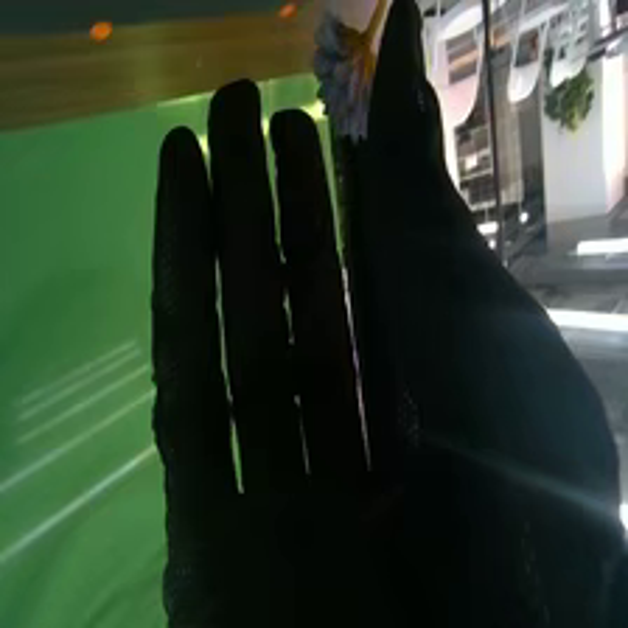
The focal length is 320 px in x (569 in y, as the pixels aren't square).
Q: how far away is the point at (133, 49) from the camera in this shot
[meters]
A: 0.253 m.
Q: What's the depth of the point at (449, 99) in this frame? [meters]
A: 2.354 m.
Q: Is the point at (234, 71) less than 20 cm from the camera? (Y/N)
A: N.
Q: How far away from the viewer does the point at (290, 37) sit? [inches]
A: 13.4 in.
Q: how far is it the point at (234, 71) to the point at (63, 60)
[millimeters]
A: 159 mm.
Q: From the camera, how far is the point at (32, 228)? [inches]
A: 12.3 in.
